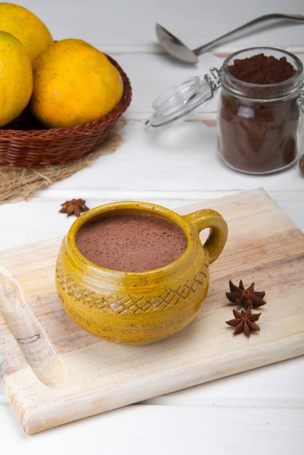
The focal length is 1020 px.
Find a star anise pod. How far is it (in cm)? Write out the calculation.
Location: (245, 296)
Edges: (226, 292), (265, 302)
Apparent size = sqrt((265 - 226)**2 + (302 - 292)**2) = 40 px
Actual size ~ 2.8 cm
Distance = focal length * actual size / apparent size = 1020 * 2.8 / 40 = 71.4 cm
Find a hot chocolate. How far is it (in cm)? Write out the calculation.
Location: (131, 242)
Edges: (76, 242), (186, 242)
Apparent size = 186 - 76 = 110 px
Actual size ~ 7.3 cm
Distance = focal length * actual size / apparent size = 1020 * 7.3 / 110 = 67.7 cm
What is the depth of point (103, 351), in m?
0.674
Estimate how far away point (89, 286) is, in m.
0.646
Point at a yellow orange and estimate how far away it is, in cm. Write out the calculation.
Location: (73, 84)
Edges: (30, 101), (117, 70)
Apparent size = sqrt((117 - 30)**2 + (101 - 70)**2) = 92 px
Actual size ~ 8.0 cm
Distance = focal length * actual size / apparent size = 1020 * 8.0 / 92 = 88.7 cm
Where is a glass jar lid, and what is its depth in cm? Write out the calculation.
Location: (183, 99)
Edges: (147, 121), (219, 75)
Apparent size = sqrt((219 - 147)**2 + (121 - 75)**2) = 85 px
Actual size ~ 7.8 cm
Distance = focal length * actual size / apparent size = 1020 * 7.8 / 85 = 93.6 cm
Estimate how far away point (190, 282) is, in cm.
65.6
